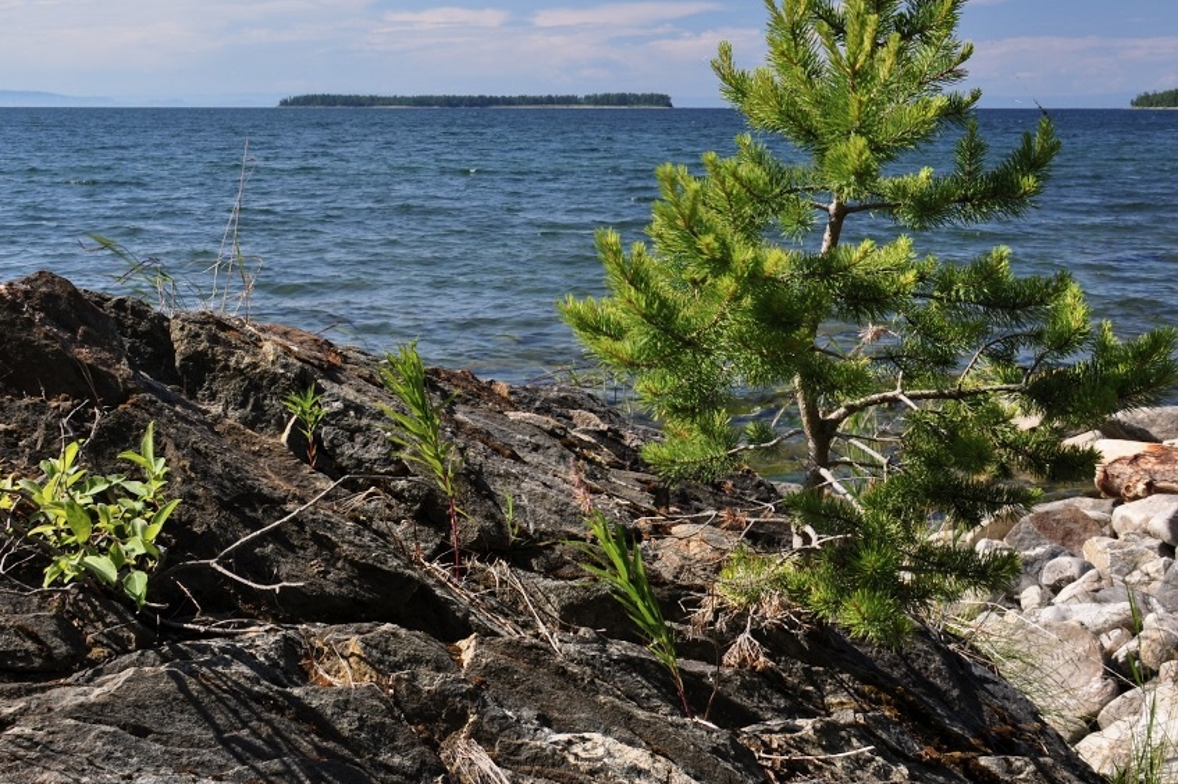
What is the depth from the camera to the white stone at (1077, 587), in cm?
697.7
